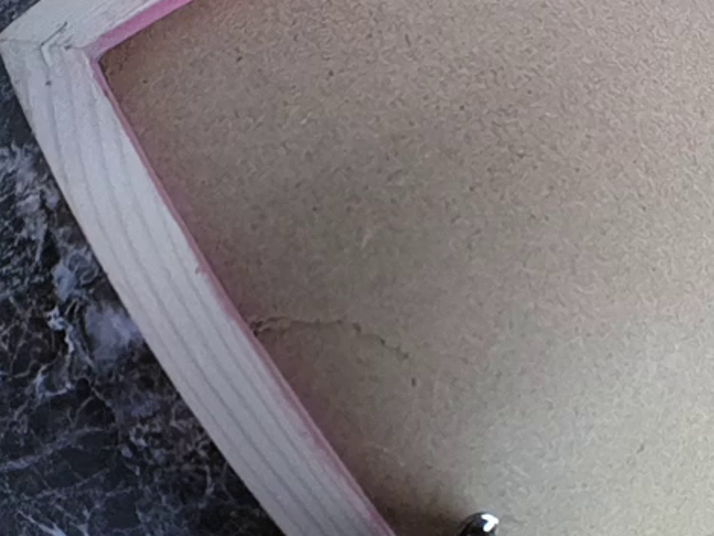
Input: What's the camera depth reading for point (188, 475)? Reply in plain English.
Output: About 9.6 centimetres.
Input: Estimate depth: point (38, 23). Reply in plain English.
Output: 8.4 centimetres or so.
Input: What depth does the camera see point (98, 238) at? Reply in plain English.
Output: 8.6 centimetres or so.
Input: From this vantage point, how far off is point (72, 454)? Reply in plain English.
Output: I'd say 9.3 centimetres.
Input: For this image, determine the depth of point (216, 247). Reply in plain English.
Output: I'd estimate 9.1 centimetres.
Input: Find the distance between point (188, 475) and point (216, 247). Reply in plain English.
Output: 4.6 centimetres
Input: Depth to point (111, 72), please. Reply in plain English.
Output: The camera is 8.7 centimetres from point (111, 72).
